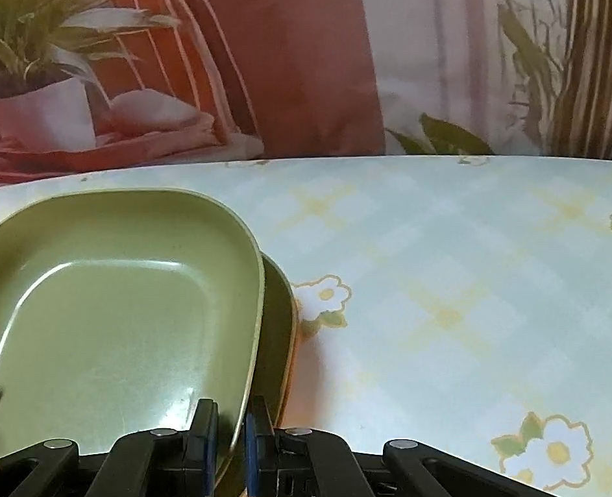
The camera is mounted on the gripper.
Tell me which of the spot at pixel <592, 108> and the spot at pixel <435, 395> sits nearer to the lens. Answer in a sentence.
It looks like the spot at pixel <435, 395> is nearer.

So how far away from us is the spot at pixel <553, 385> in this picture? (Unit: inches) Roughly is fine. Tell me briefly.
Looks like 7 inches.

What's the spatial distance between the spot at pixel <407, 479> and the spot at pixel <592, 108>? (Unit: inches) Roughly is fine. Answer in a sentence.
They're about 13 inches apart.

please estimate depth for the spot at pixel <555, 26>
(Unit: inches) Roughly is fine. Tell me briefly.
Roughly 11 inches.

ok so the spot at pixel <407, 479> and the spot at pixel <279, 171>, which one is further away from the camera in this shot
Answer in a sentence.
The spot at pixel <279, 171> sits farther back.

What's the camera depth reading for the spot at pixel <300, 6>? (Unit: inches) Roughly is fine. Tell me briefly.
12 inches from the camera.

